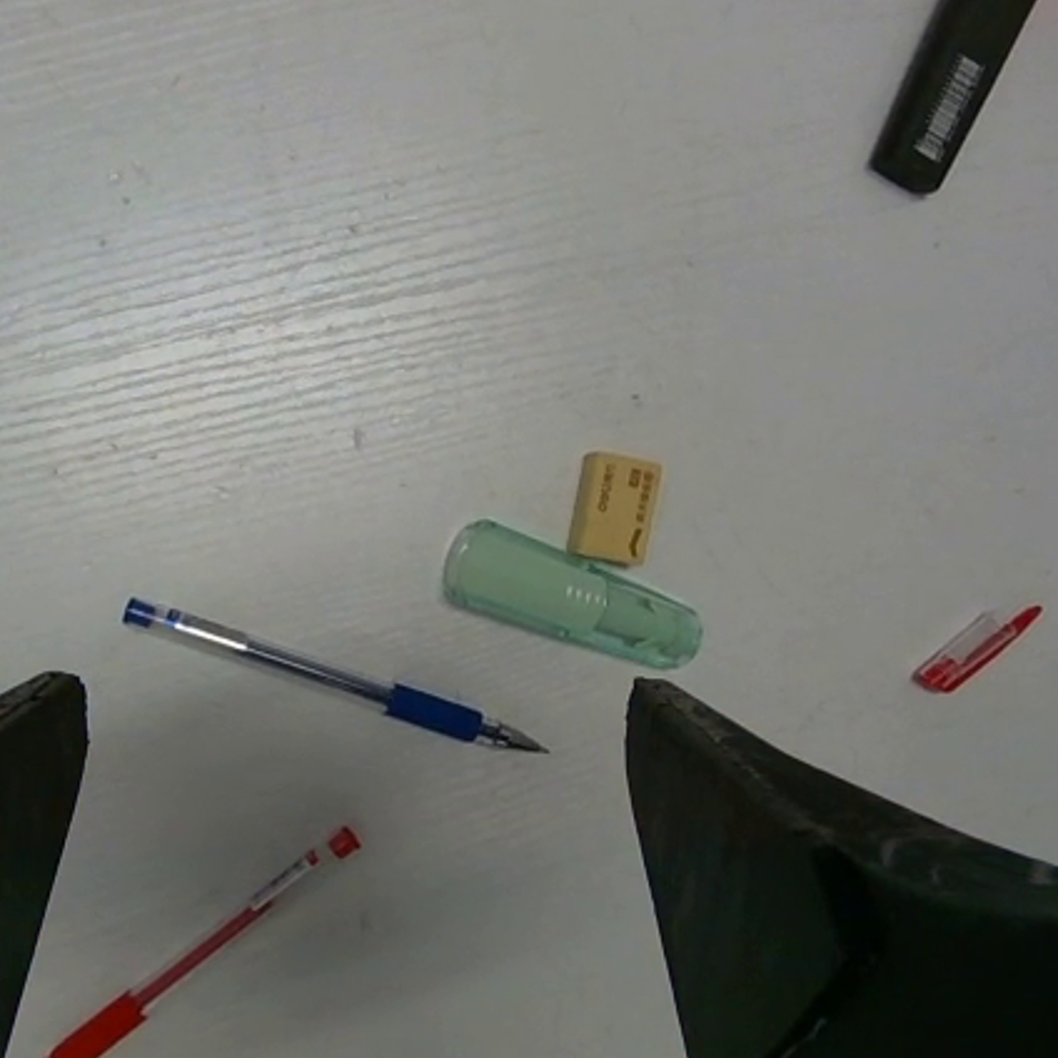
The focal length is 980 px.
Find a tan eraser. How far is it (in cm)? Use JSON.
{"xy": [617, 497], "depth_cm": 30.2}
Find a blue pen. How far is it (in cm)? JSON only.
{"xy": [412, 704], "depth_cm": 30.3}
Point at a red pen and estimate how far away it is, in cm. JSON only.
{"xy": [123, 1014], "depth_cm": 29.8}
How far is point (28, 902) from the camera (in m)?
0.128
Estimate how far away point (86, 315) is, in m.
0.286
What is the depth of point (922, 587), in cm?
33.3
